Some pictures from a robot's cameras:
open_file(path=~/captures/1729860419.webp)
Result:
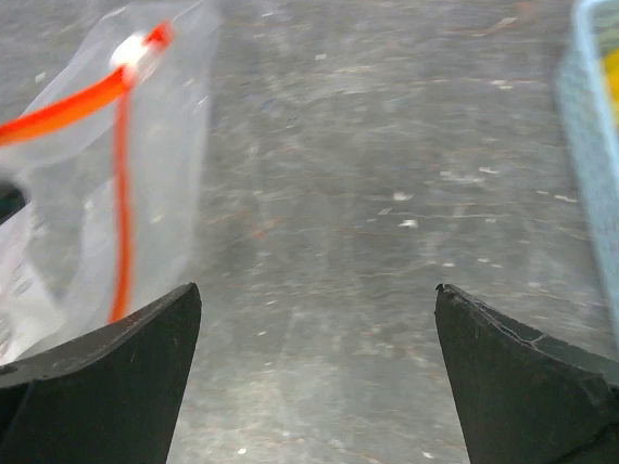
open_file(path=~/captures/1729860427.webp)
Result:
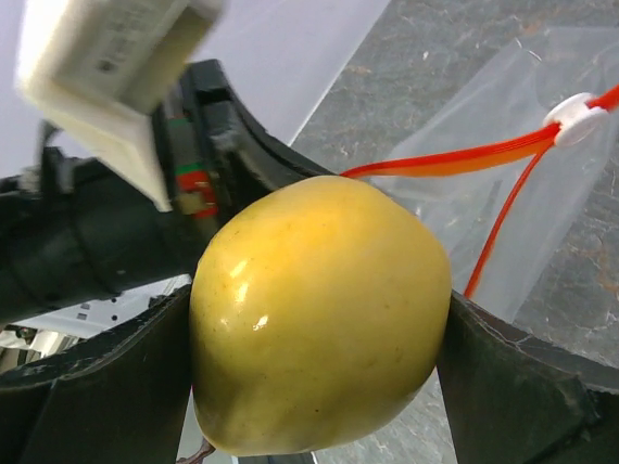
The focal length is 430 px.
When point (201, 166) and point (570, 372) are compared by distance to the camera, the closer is point (570, 372).
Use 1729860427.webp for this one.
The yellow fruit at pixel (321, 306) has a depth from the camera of 10.3 cm.
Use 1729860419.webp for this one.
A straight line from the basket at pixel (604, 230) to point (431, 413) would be 17.8 cm long.
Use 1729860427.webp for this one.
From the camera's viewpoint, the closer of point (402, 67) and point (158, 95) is point (158, 95).
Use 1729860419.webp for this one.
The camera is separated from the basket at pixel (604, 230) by 27.8 cm.
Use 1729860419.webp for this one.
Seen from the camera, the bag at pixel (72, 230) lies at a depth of 43.5 cm.
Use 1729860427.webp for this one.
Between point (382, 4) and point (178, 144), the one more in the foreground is point (178, 144).
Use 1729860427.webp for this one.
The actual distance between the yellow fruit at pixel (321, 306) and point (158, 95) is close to 7.1 cm.
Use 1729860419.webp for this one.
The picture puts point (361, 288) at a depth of 34.7 cm.
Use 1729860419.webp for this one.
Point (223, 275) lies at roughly 38.1 cm from the camera.
